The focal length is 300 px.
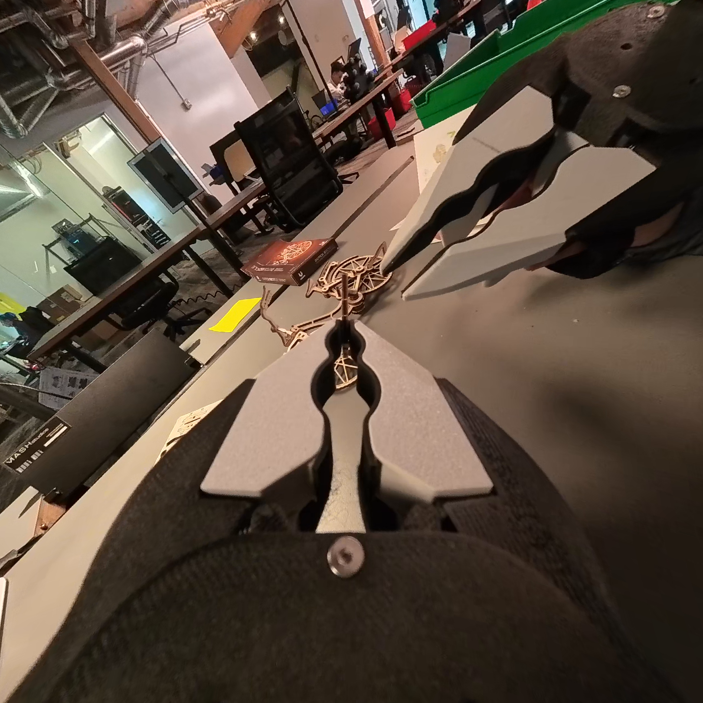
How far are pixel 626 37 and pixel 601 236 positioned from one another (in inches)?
3.27

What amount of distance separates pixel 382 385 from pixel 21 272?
684.5 centimetres

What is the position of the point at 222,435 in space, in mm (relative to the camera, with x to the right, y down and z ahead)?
(-33, 22, 76)

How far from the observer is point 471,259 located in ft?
0.41

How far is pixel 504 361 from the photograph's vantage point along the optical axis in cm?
18.7

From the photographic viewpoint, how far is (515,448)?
74mm

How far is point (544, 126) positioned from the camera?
0.13 metres

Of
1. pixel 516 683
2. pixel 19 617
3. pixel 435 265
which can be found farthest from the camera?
pixel 19 617

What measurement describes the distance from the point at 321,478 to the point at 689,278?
223 mm

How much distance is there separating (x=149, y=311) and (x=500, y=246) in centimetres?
290.2

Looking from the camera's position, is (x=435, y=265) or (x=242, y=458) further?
(x=435, y=265)

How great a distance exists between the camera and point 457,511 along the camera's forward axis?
0.06 meters

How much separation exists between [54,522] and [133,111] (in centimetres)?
525.0

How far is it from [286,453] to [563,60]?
0.640 feet

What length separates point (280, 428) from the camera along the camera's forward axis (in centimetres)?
7.8

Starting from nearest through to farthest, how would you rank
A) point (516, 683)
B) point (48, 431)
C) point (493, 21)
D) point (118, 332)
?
point (516, 683) < point (48, 431) < point (493, 21) < point (118, 332)

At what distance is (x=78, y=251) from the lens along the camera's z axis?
193.52 inches

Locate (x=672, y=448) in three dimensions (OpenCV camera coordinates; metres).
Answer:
(0.129, 0.039, 0.121)

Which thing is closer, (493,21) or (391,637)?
(391,637)

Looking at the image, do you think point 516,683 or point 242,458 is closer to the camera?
point 516,683

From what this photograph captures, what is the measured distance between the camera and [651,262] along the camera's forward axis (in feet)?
0.59

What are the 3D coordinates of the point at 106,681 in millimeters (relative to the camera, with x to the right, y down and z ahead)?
(-31, 42, 38)

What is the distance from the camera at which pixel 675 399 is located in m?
0.13
